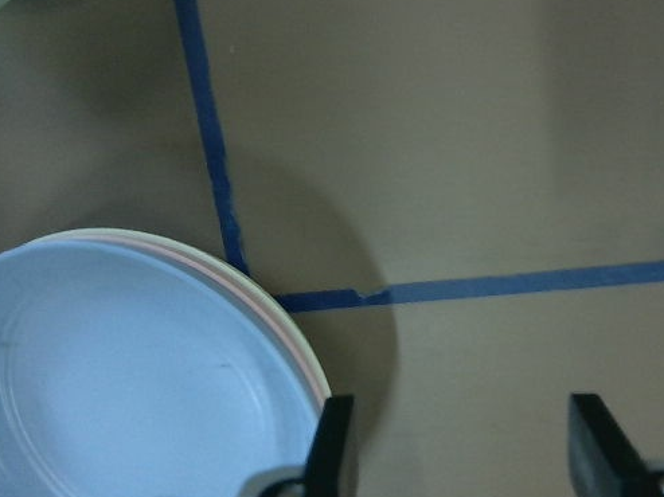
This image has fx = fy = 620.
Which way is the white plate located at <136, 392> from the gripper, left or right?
left
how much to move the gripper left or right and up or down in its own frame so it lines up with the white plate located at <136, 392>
left by 15.1 centimetres, down by 4.9 centimetres
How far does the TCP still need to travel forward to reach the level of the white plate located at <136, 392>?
about 14.0 centimetres
